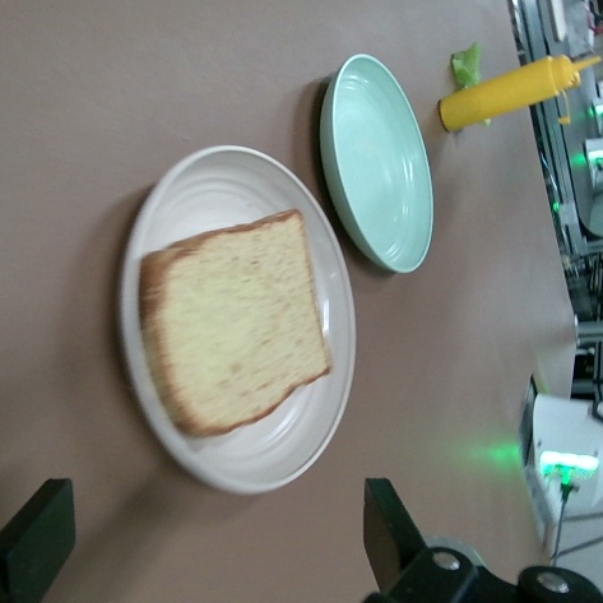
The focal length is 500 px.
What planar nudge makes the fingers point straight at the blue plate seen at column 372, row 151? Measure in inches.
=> 5.0 right and 7.1 up
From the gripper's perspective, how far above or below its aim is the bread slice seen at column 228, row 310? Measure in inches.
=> 1.9 up
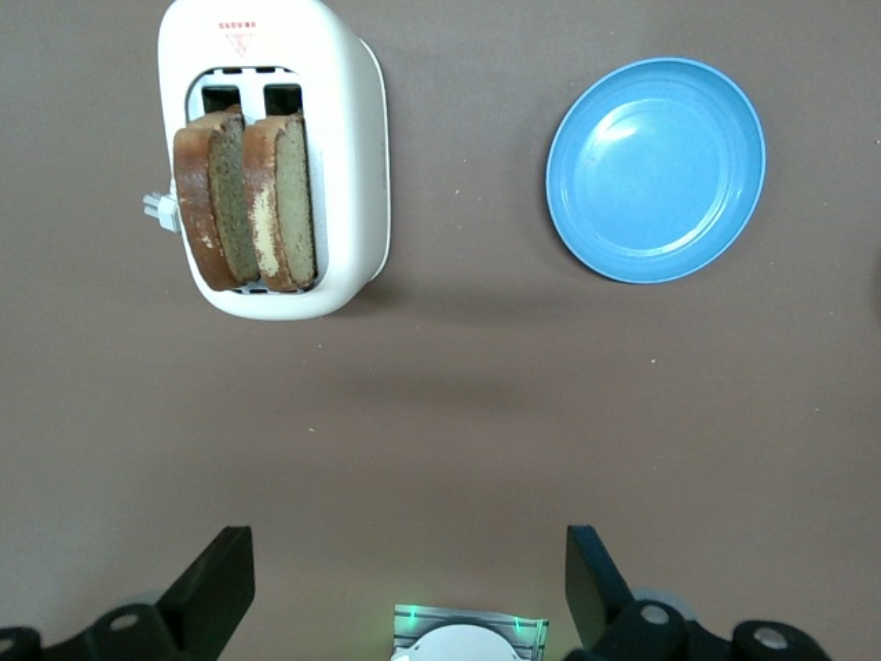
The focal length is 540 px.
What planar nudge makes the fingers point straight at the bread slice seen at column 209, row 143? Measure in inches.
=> 4.9 left and 6.3 up
